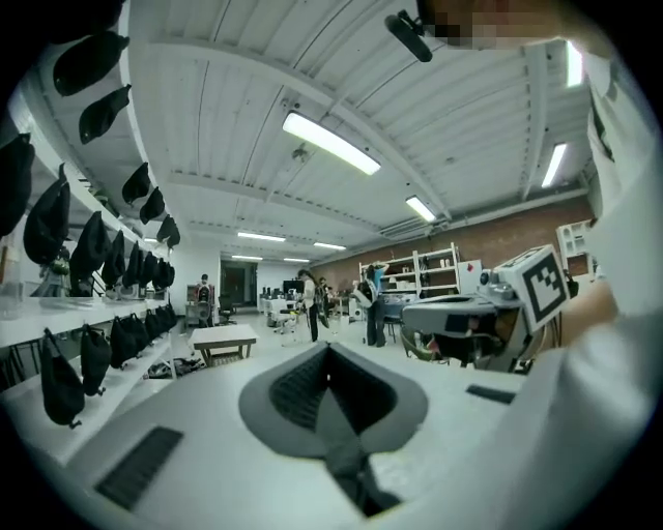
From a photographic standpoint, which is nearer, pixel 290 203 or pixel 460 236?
pixel 290 203

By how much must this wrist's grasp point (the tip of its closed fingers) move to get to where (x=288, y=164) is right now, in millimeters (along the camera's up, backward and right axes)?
(1302, -1599, -529)

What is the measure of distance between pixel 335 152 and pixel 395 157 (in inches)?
32.14

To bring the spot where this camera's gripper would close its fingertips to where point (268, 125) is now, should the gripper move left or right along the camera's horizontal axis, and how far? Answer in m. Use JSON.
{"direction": "left", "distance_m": 0.706}

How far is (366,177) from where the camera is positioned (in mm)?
2402

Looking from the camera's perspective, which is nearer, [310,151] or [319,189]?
[310,151]

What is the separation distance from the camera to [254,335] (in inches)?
59.75

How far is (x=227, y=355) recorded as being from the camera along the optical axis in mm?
1677

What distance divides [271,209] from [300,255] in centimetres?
221.3

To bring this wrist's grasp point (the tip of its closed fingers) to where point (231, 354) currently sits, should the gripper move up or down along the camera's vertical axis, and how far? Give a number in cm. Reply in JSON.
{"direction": "down", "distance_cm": 113.7}

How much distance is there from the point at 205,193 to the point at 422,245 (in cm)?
533.4

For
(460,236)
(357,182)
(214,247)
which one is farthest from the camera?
(214,247)

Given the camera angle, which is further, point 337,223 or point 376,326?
point 337,223

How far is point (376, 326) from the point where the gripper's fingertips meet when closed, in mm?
3135

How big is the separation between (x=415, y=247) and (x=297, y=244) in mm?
3598

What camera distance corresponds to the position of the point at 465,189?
2450 millimetres

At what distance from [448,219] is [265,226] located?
487.3cm

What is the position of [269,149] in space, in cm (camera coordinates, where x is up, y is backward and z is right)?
(151.8, -171.0, -79.9)

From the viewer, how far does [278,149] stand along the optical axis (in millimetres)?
1728

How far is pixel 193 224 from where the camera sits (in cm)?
328.0

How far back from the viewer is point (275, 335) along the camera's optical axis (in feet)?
12.02

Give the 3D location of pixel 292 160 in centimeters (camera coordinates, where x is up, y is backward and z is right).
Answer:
(123.8, -163.9, -45.2)

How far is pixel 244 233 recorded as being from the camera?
3.47 meters

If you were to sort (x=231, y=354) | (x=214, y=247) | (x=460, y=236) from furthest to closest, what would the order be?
(x=214, y=247), (x=460, y=236), (x=231, y=354)

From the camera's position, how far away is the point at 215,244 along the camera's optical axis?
4.39 m

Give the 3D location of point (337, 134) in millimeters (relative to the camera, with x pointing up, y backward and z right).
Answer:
(1269, -1257, 64)

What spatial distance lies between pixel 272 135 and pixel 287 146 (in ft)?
0.81
